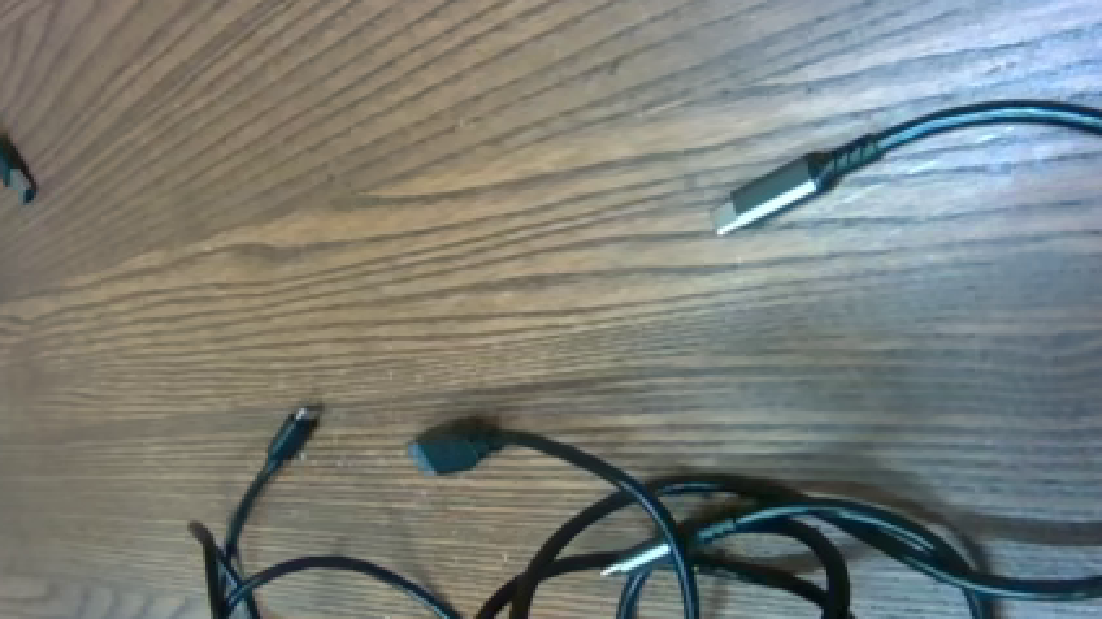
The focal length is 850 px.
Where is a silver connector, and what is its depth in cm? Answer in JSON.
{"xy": [783, 188], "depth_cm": 21.5}
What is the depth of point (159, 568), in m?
0.423
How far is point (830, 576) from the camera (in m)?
0.200
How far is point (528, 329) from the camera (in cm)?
27.3
